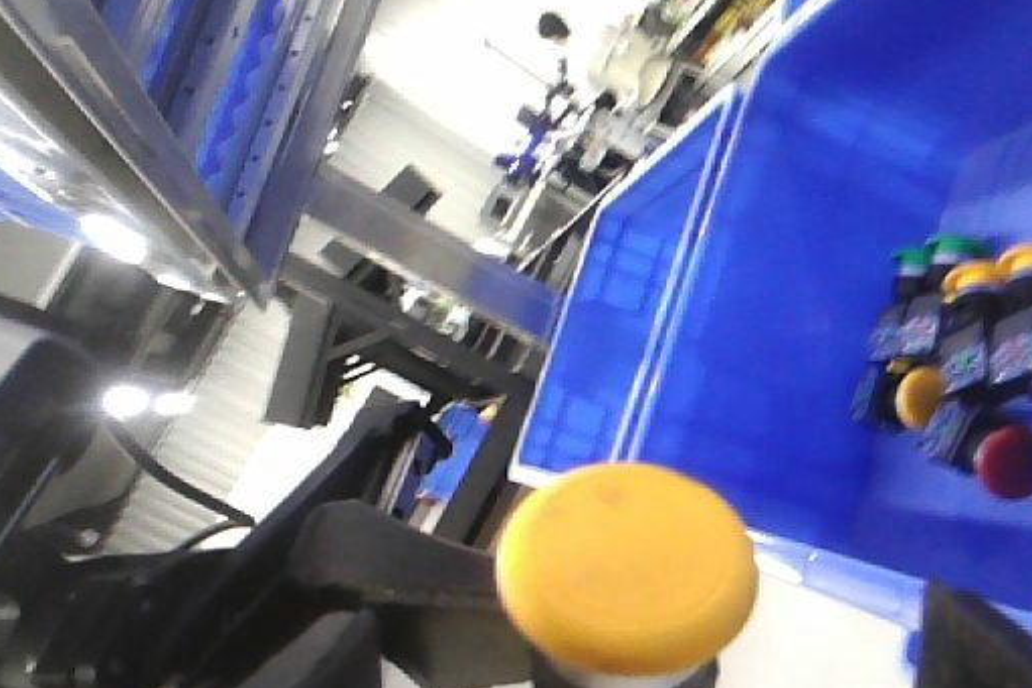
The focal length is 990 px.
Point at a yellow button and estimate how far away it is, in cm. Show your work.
Position in the image: (627, 561)
Endpoints: (497, 568), (754, 568)
Apparent span = 754 − 497 = 257 px
Real span ≈ 3.7 cm
Depth = focal length × real span ÷ apparent span = 990 × 3.7 ÷ 257 = 14.3 cm
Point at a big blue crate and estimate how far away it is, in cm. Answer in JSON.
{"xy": [1008, 91], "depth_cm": 59.7}
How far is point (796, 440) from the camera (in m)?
0.66
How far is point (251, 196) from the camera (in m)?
0.97
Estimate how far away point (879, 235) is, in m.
0.68
